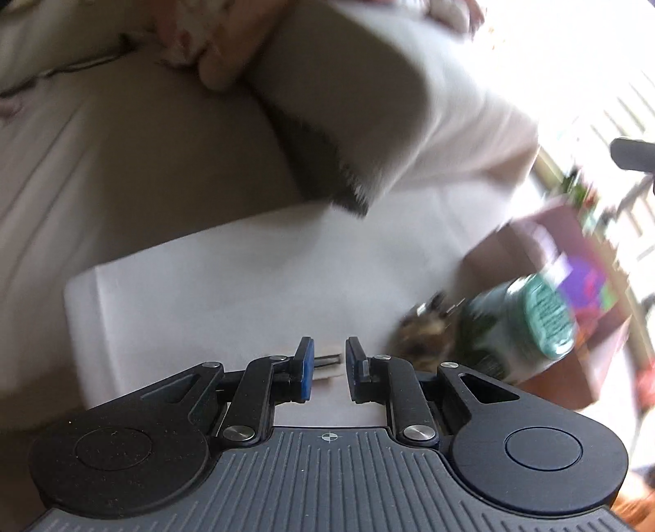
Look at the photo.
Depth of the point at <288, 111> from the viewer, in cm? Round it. about 34 cm
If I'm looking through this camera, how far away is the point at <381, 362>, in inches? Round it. about 4 in
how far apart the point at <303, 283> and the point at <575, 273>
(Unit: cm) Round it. about 33 cm
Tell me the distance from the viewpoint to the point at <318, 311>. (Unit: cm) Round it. about 21 cm
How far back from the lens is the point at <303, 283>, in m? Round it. about 0.22 m
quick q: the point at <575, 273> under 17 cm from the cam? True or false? false
